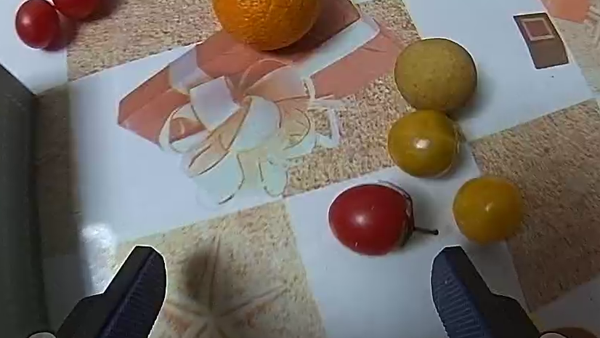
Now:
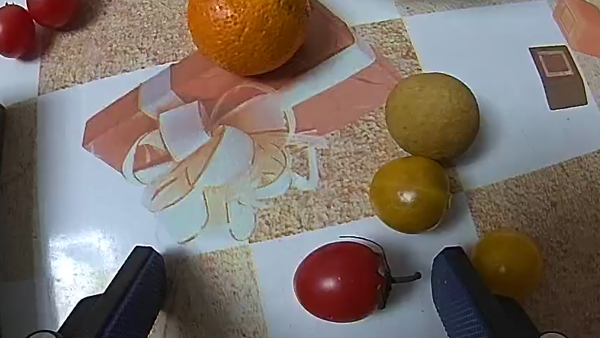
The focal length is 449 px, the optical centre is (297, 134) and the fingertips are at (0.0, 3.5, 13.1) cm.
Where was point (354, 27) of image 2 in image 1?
[359, 5]
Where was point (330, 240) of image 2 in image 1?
[358, 183]
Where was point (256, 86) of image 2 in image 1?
[276, 60]
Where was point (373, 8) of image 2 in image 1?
out of view
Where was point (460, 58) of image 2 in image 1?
[452, 27]
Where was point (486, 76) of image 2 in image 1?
[477, 42]
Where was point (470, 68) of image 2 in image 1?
[463, 35]
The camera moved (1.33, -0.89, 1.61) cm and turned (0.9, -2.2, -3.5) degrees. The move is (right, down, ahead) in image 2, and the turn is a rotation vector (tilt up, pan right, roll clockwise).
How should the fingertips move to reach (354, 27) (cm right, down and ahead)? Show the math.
Match in image 1: (359, 5)
Lens distortion: small
Without the rotation = (359, 5) rotated by (-0.9, 2.2, 3.5) degrees = (384, 16)
Shift in x = 384 - 354 = 30 px
Pixels from centre = 384 - 297 = 87 px
Depth = (focal length * move right - pixels from centre * move ahead) / shift = (449 * 1.33 - 87 * 1.61) / 30 = (597.17 - 140.07) / 30 = 457.1 / 30 = 15.2 cm
Right of the camera = (x - centre x) * depth / focal length = (354 - 297) * 15.2 / 449 = 1.9 cm
Down from the camera = (y - centre y) * depth / focal length = (27 - 134) * 15.2 / 449 = -3.6 cm
Offset = (right, down, depth) - fingertips = (1.9, -3.6, 15.2) - (0.0, 3.5, 13.1) = (1.9, -7.1, 2.1) cm
Between the fingers? no
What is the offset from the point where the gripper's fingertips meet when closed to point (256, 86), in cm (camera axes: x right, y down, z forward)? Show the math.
Match in image 1: (276, 60)
Lens distortion: small
Without the rotation = (276, 60) rotated by (-0.9, 2.2, 3.5) degrees = (298, 67)
Shift in x = 298 - 256 = 42 px
Pixels from centre = 298 - 297 = 1 px
Depth = (focal length * move right - pixels from centre * move ahead) / shift = (449 * 1.33 - 1 * 1.61) / 42 = (597.17 - 1.61) / 42 = 595.56 / 42 = 14.2 cm
Right of the camera = (x - centre x) * depth / focal length = (256 - 297) * 14.2 / 449 = -1.3 cm
Down from the camera = (y - centre y) * depth / focal length = (86 - 134) * 14.2 / 449 = -1.5 cm
Offset = (right, down, depth) - fingertips = (-1.3, -1.5, 14.2) - (0.0, 3.5, 13.1) = (-1.3, -5.0, 1.1) cm
Between the fingers? no
